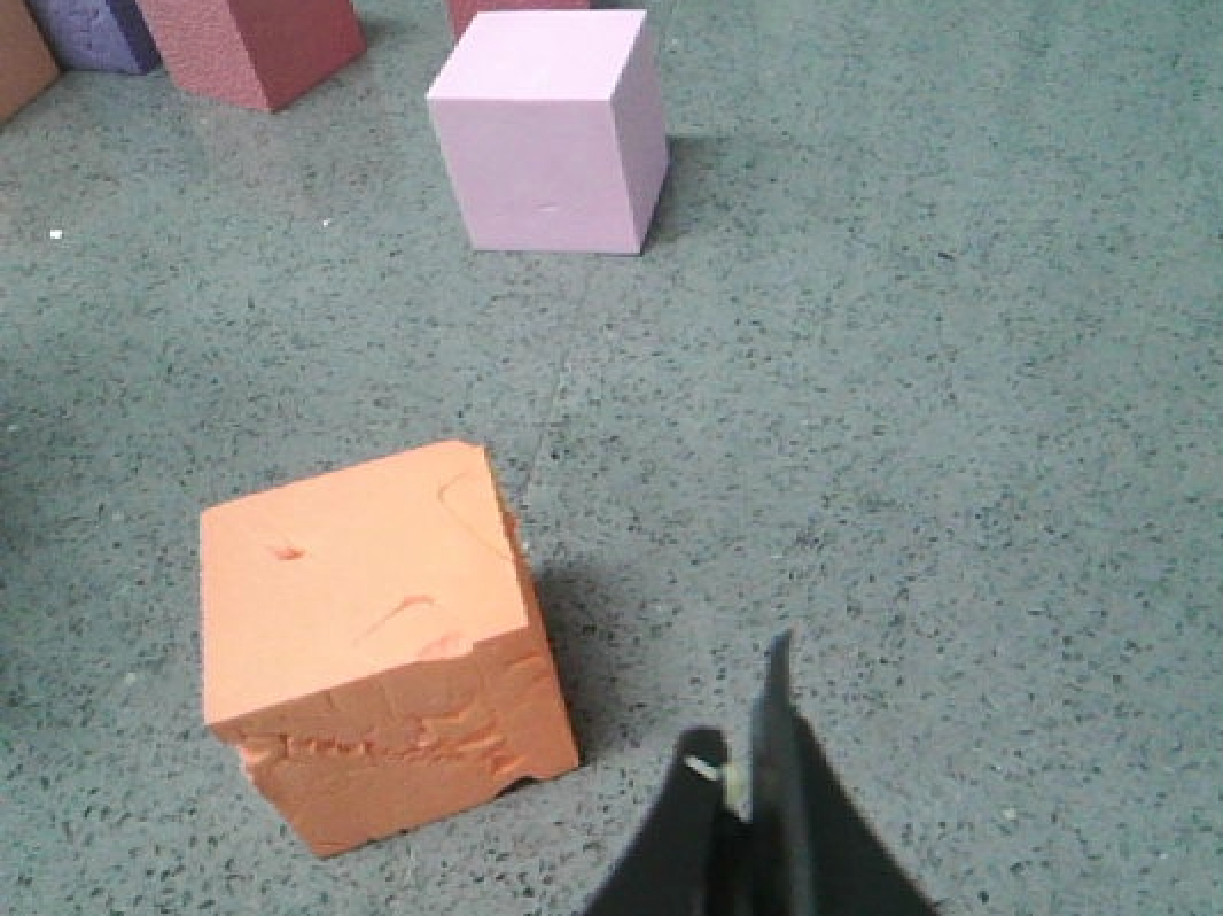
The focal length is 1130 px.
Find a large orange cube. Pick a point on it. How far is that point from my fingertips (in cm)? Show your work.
Where the fingertips would meet: pixel (755, 811), depth ≈ 11.7 cm
Large orange cube: pixel (379, 643), depth ≈ 22.5 cm
Ahead = object depth − fingertip depth = 22.5 − 11.7 = 10.8 cm
Right of the fingertips ≈ -7.2 cm
Down from the fingertips ≈ -0.4 cm
Distance = √(ahead² + right² + down²) = √(10.8² + (-7.2)² + (-0.4)²) = 13.0 cm
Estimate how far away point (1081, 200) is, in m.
0.404
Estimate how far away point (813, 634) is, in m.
0.290
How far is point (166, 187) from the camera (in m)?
0.459
